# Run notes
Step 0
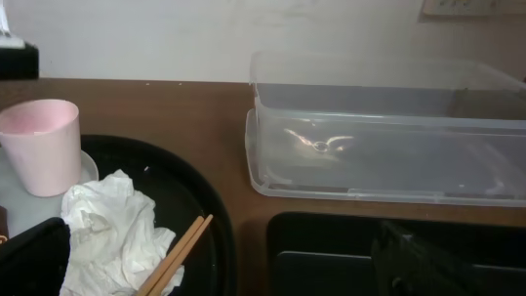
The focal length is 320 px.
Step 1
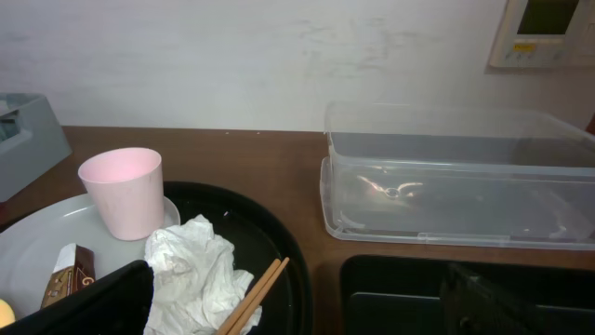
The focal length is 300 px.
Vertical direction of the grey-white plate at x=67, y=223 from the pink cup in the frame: down
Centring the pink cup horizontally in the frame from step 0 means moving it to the right.
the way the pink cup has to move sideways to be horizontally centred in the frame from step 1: right.
